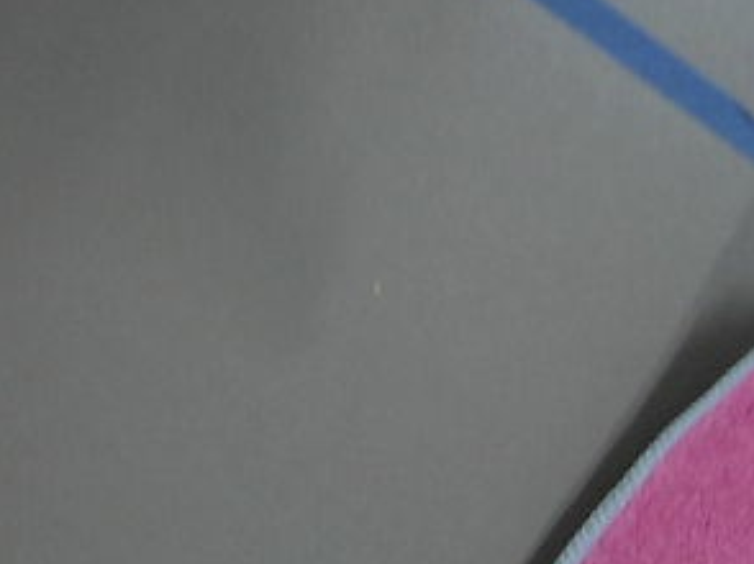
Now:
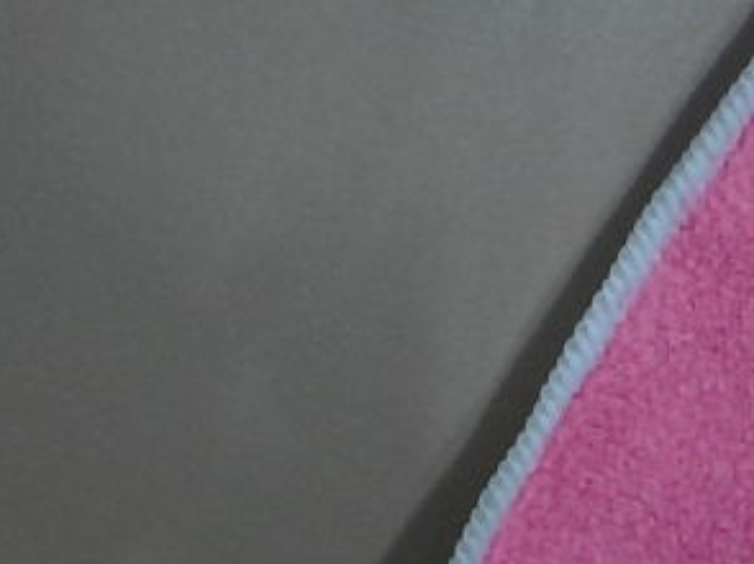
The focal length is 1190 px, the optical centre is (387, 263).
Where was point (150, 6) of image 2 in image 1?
[171, 518]
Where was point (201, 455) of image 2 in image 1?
out of view
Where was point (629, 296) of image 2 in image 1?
out of view
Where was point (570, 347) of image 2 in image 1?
out of view
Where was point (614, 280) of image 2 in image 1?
out of view
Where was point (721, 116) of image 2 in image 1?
out of view
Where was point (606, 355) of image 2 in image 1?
out of view
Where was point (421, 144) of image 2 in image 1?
out of view
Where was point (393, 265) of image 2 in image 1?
out of view
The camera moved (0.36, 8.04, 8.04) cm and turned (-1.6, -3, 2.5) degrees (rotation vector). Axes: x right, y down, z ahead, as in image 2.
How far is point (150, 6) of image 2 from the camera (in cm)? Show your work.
In image 1: (171, 518)
Lens distortion: small
Corrected for the turn = (171, 518) rotated by (1.6, 3, -2.5) degrees = (246, 489)
Disparity in y = 489 − 6 = 483 px
Pixels from centre = 489 − 263 = 226 px
Depth = (focal length × move down − pixels from centre × move ahead) ÷ disparity = (1190 × 8.04 − 226 × 8.04) ÷ 483 = (9567.6 − 1817.04) ÷ 483 = 7750.56 ÷ 483 = 16.0 cm
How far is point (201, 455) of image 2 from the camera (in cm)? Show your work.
In image 1: out of view, so can't triangulate
Depth by eye ≈ 16.6 cm
